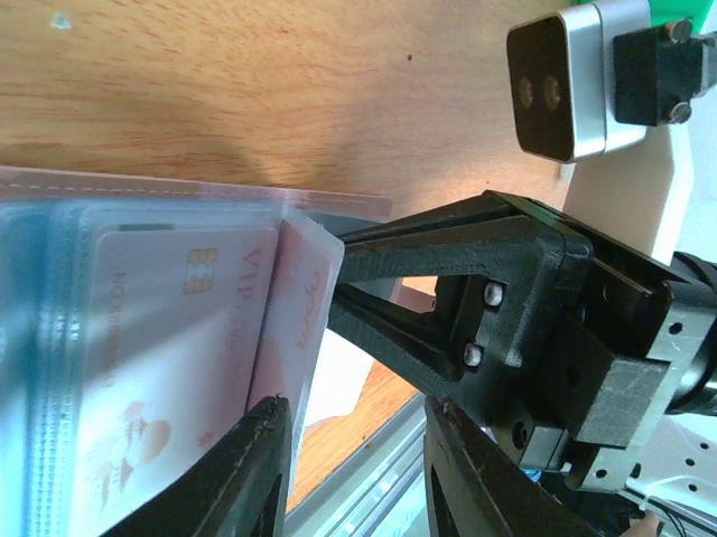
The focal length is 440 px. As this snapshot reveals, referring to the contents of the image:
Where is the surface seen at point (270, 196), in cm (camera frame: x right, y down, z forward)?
(-2.6, -2.1, 13.6)

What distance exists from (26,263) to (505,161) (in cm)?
30.0

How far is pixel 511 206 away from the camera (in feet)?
0.49

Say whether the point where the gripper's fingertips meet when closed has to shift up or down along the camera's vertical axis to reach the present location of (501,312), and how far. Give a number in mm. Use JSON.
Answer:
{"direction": "up", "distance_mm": 20}

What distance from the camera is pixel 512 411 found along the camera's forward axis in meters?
0.13

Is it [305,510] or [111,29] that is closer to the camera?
[111,29]

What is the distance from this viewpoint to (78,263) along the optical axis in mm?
82

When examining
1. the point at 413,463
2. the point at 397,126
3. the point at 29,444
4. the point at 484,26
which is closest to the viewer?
the point at 29,444

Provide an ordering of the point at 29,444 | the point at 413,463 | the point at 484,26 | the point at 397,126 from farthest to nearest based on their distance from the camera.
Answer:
the point at 413,463 > the point at 484,26 > the point at 397,126 > the point at 29,444

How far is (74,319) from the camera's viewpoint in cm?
8.4

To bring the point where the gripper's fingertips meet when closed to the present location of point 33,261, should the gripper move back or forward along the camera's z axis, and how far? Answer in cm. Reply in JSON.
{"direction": "back", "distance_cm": 1.7}

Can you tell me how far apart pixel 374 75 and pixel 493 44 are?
0.368ft

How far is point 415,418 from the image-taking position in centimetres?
33.3

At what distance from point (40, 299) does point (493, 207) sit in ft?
0.42

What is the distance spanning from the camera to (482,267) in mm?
124

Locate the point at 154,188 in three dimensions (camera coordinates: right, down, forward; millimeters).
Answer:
(-48, -18, 105)

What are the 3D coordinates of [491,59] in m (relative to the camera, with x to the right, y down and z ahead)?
(0.075, -0.113, 0.239)

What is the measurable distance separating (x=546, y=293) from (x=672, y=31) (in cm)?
7.0

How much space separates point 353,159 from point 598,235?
88 mm

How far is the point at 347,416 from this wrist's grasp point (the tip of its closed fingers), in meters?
0.15

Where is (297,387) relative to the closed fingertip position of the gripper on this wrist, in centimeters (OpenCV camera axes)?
(-1.6, -0.1, 2.3)

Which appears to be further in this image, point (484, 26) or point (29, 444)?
point (484, 26)

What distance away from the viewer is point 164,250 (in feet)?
0.32

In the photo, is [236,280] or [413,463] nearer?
[236,280]

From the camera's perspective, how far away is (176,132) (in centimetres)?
10.5

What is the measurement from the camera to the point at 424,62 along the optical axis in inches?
7.27

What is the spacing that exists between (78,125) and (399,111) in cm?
12.5
